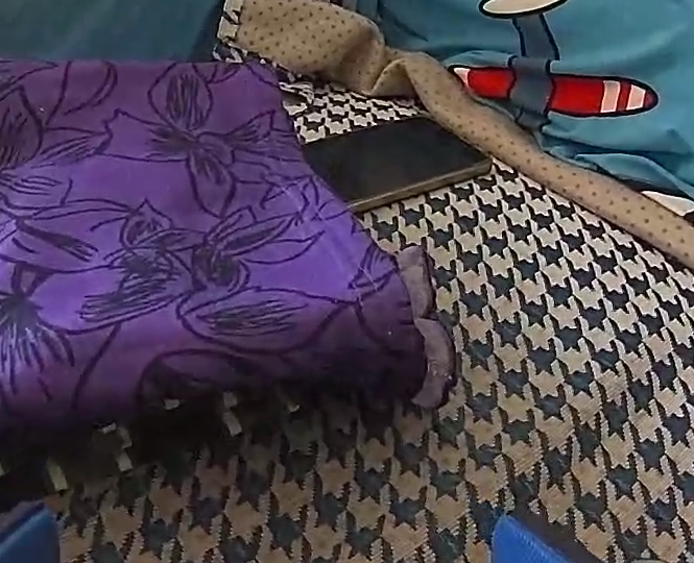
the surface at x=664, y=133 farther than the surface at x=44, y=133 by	89 mm
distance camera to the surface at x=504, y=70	554 mm
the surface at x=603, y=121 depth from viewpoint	502 mm
